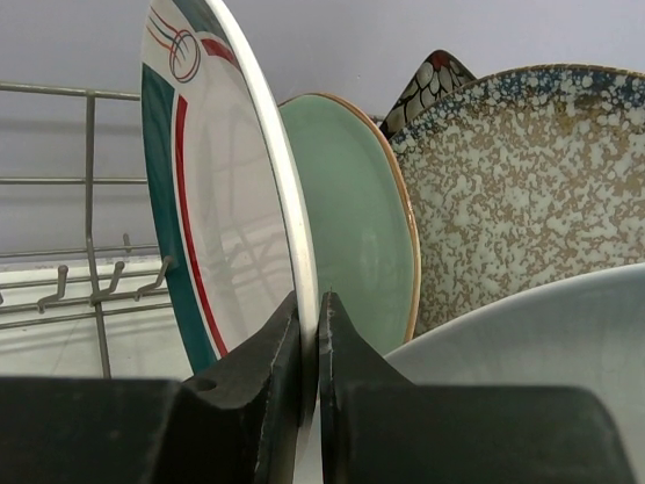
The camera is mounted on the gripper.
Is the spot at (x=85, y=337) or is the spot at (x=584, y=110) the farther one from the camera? The farther one is the spot at (x=85, y=337).
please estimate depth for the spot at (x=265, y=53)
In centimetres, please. It's roughly 29.1cm from the lens.
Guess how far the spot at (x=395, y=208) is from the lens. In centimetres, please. Approximately 19.6cm.
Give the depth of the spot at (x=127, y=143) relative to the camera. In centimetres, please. It's 29.3cm away.
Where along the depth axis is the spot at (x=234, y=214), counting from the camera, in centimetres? It's 21.3cm away.
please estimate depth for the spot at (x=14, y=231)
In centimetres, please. Depth: 31.1cm.
